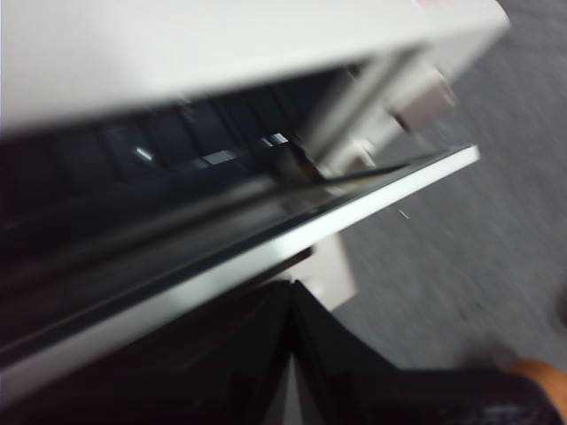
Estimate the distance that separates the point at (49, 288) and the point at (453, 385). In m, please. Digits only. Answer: 0.230
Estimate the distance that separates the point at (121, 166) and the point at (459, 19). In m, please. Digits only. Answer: 0.222
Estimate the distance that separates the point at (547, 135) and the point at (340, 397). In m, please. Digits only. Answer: 0.575
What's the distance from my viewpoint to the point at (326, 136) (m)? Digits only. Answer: 0.246
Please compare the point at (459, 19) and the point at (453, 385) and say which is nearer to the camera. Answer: point at (453, 385)
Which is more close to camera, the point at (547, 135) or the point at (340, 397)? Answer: point at (340, 397)
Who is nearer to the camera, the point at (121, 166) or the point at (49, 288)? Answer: point at (49, 288)
